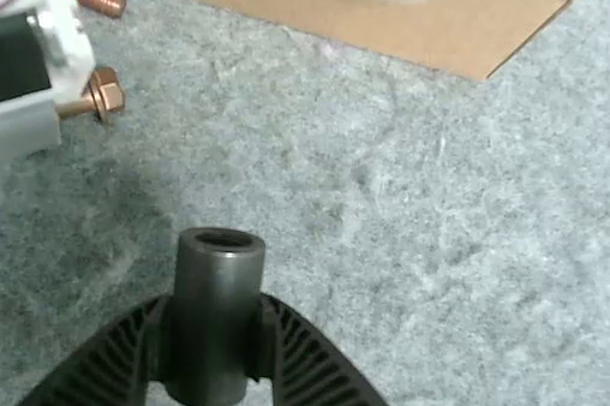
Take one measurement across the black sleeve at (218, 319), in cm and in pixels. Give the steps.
True span ~ 2.1 cm
Edges: (163, 314), (261, 323)
Span in the image = sqrt((261 - 163)**2 + (323 - 314)**2) = 98 px
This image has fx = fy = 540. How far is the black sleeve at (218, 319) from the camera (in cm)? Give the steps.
Distance from the camera = focal length * true span / span in the image = 540 * 2.1 / 98 = 11.6 cm
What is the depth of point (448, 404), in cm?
17.4
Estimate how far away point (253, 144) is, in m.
0.20
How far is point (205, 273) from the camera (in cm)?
10.6
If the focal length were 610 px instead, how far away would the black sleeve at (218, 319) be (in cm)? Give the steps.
Distance from the camera = focal length * true span / span in the image = 610 * 2.1 / 98 = 13.1 cm
